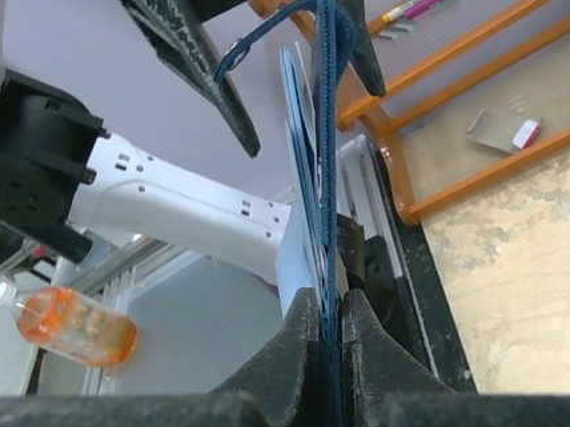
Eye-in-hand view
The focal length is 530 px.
The distance from the camera to the point at (147, 369) is 79.9 cm.
The distance from the camera to the point at (260, 184) comes out to 81.8 cm.
From the lens, the point at (408, 20) is about 57.7 cm away.
By my estimate, the point at (330, 362) is 10.0 cm from the camera.
Of the point at (377, 377) and the point at (172, 139), the camera is closer to the point at (377, 377).
The camera is separated from the point at (546, 379) by 41.8 cm.
